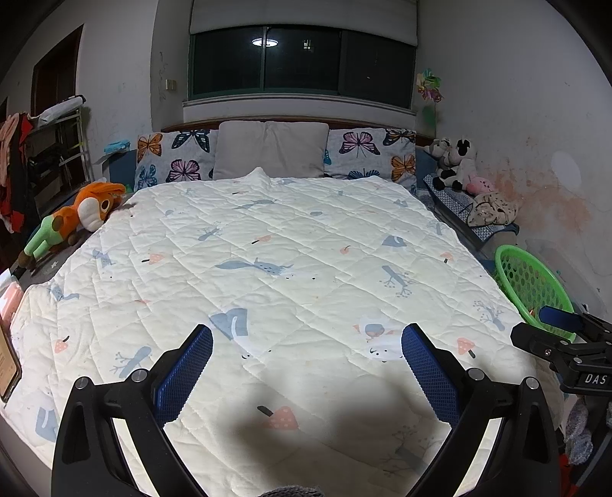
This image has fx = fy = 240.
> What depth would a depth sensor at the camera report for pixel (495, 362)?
185 millimetres
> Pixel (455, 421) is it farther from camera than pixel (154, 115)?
no
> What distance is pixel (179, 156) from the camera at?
1016 millimetres
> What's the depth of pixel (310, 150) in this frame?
1102 millimetres
